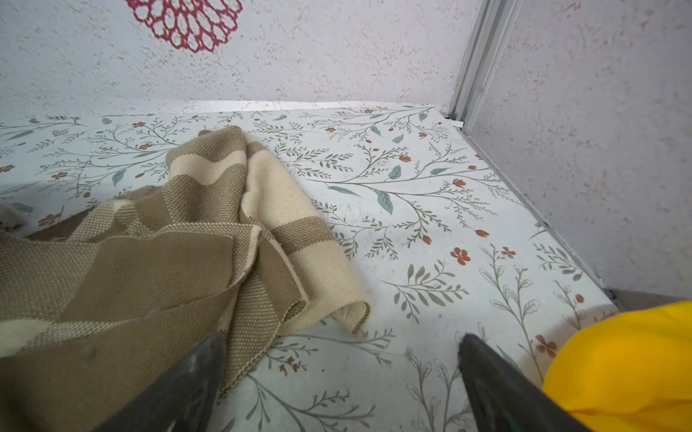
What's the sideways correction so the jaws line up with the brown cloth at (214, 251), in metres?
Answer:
Looks like 0.096 meters left.
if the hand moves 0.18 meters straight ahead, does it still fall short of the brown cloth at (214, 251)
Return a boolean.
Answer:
False
